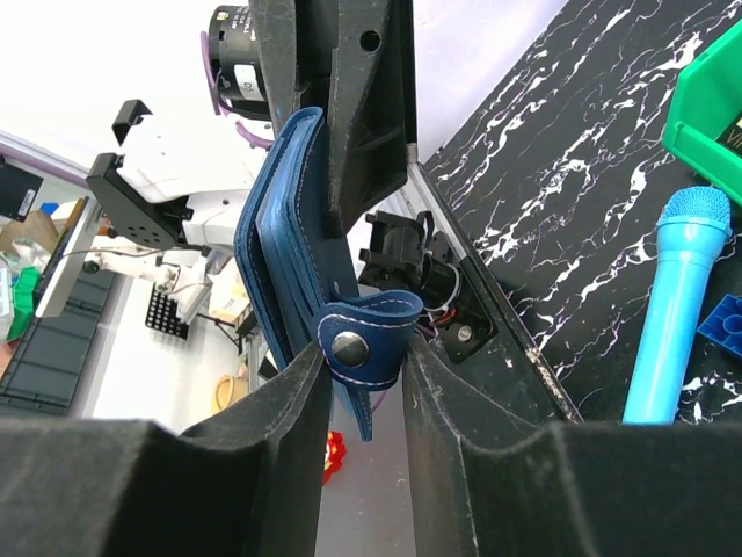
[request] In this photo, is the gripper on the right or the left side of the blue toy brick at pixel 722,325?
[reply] Left.
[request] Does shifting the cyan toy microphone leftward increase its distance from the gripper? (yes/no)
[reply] No.
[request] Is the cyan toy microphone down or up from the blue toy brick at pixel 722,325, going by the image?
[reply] Up.
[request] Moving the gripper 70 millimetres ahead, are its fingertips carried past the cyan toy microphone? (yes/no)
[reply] No.
